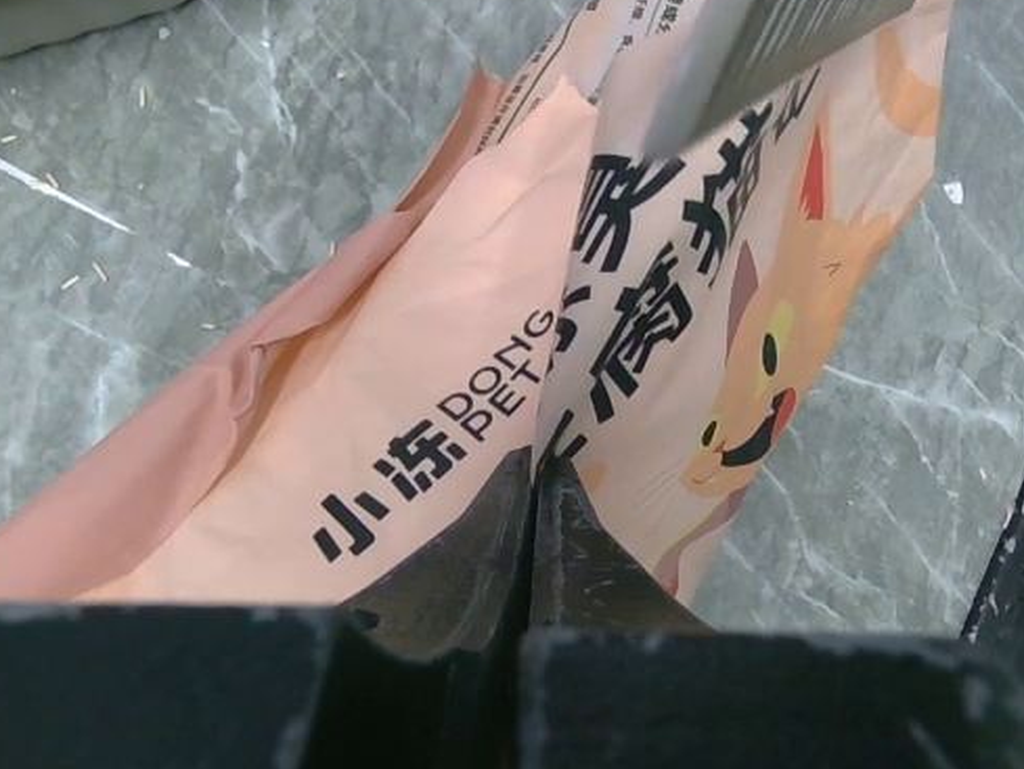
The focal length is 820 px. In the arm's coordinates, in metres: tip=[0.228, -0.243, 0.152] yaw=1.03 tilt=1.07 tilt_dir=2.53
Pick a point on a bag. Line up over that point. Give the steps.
Bag: pixel (421, 344)
Where the gripper would land: (512, 499)
Error right in the image ≈ -0.024 m
Error up in the image ≈ 0.029 m
Image right, in the arm's axes = (cos(yaw), sin(yaw)) = (cos(1.03), sin(1.03)) = (0.515, 0.857)
Image up, in the arm's axes = (-sin(yaw), cos(yaw)) = (-0.857, 0.515)
Move = error right * image right + error up * image up = -0.024 * (0.515, 0.857) + 0.029 * (-0.857, 0.515) = (-0.037, -0.006) m
Goal = tip + move = (0.228, -0.243) + (-0.037, -0.006) = (0.191, -0.249) m
Distance to move = sqrt((-0.037)^2 + (-0.006)^2) = 0.037 m
Lined up to begin with (within 0.02 m)? 0.037 >= 0.02, so no
